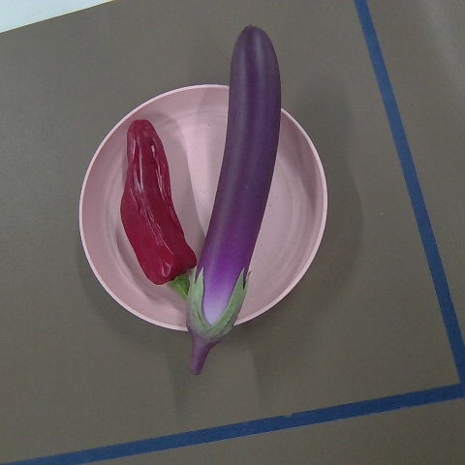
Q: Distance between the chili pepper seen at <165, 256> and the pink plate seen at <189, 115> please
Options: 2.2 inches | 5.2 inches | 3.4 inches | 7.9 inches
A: 5.2 inches
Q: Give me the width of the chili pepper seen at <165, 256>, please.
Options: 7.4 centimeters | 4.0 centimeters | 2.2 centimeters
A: 4.0 centimeters
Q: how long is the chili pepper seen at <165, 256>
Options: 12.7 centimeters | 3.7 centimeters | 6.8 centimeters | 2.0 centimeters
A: 12.7 centimeters
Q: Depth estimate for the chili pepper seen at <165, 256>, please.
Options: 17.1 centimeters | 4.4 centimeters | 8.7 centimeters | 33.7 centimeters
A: 33.7 centimeters
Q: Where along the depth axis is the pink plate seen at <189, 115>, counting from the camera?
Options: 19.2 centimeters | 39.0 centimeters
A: 39.0 centimeters
